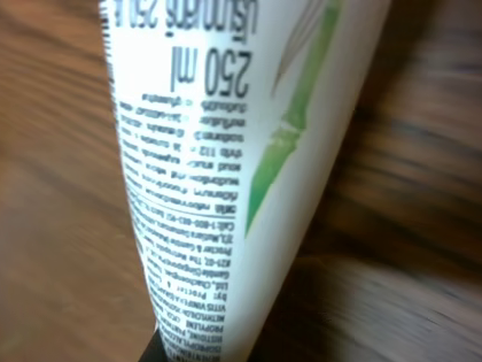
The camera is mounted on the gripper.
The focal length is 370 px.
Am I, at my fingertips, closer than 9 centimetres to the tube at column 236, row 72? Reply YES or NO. YES
